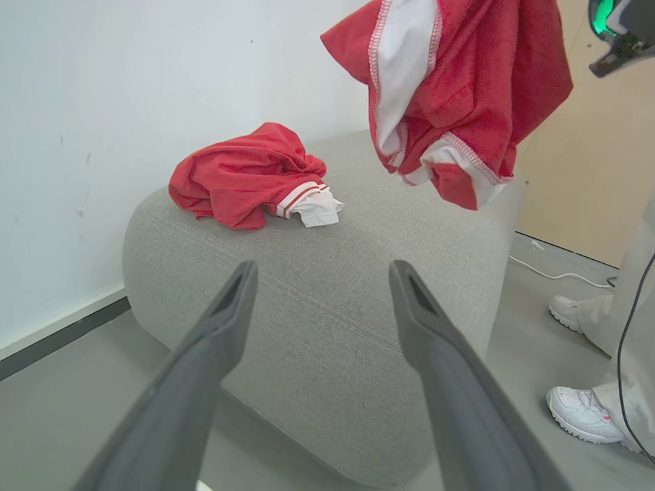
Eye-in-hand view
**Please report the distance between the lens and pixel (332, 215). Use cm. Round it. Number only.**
46

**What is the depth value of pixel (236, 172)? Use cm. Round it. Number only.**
44

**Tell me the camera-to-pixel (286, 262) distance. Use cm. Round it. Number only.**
42

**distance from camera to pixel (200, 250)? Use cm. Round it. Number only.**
45

